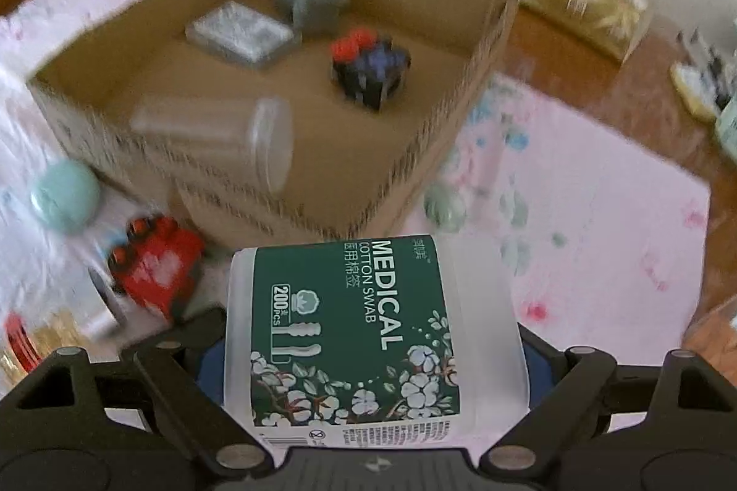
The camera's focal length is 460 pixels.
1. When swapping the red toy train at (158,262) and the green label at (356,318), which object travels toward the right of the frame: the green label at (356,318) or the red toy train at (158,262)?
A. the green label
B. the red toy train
B
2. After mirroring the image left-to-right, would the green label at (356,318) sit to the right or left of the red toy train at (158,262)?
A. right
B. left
B
